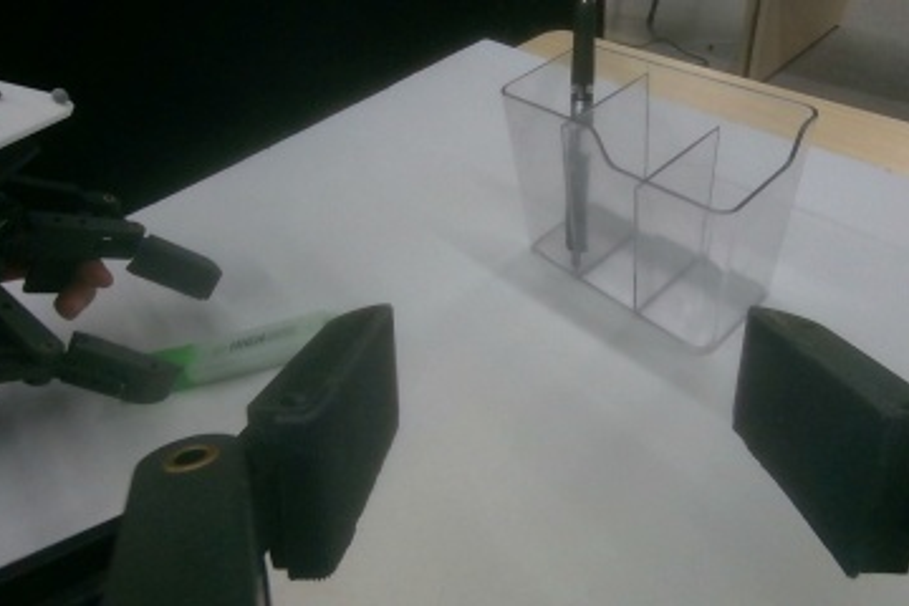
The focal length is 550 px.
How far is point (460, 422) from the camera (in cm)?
25.9
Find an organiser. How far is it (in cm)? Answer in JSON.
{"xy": [660, 178], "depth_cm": 23.6}
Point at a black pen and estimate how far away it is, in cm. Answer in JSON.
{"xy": [582, 69], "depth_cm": 27.7}
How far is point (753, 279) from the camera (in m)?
0.255
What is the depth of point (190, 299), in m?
0.347
